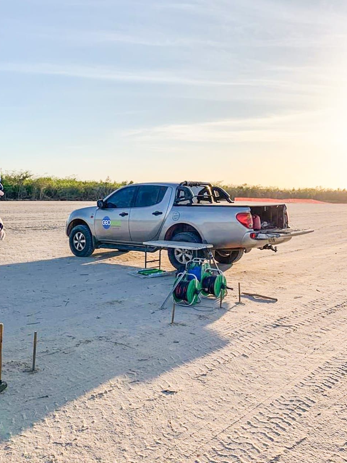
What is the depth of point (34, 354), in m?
4.871
